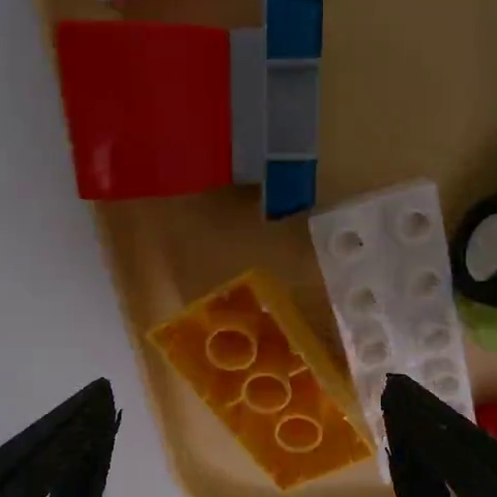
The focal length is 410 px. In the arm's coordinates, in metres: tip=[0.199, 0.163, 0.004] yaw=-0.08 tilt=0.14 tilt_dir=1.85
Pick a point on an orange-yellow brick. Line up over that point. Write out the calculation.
Orange-yellow brick: at (251, 386)
Spot straight below the gripper: (253, 368)
Offset right in the picture ≈ 0.000 m
Offset up in the picture ≈ -0.008 m
Picture right, in the arm's axes = (cos(yaw), sin(yaw)) = (cos(-0.08), sin(-0.08)) = (0.997, -0.080)
Picture up, in the arm's axes = (-sin(yaw), cos(yaw)) = (0.080, 0.997)
Move = offset right · picture right + offset up · picture up = 0.000 · (0.997, -0.080) + (-0.008) · (0.080, 0.997) = (-0.001, -0.008) m
Goal = tip + move = (0.199, 0.163) + (-0.001, -0.008) = (0.198, 0.155) m
Distance to move = √((-0.001)² + (-0.008)²) = 0.008 m
Already lined up (within 0.02 m)? 0.008 < 0.02, so yes
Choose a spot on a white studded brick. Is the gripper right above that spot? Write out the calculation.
White studded brick: at (396, 285)
Spot straight below the gripper: (253, 368)
Offset right in the picture ≈ 0.039 m
Offset up in the picture ≈ 0.020 m
Picture right, in the arm's axes = (cos(yaw), sin(yaw)) = (cos(-0.08), sin(-0.08)) = (0.997, -0.080)
Picture up, in the arm's axes = (-sin(yaw), cos(yaw)) = (0.080, 0.997)
Move = offset right · picture right + offset up · picture up = 0.039 · (0.997, -0.080) + 0.020 · (0.080, 0.997) = (0.040, 0.017) m
Goal = tip + move = (0.199, 0.163) + (0.040, 0.017) = (0.239, 0.180) m
Distance to move = √(0.040² + 0.017²) = 0.043 m
Lined up (within 0.02 m)? 0.043 ≥ 0.02, so no
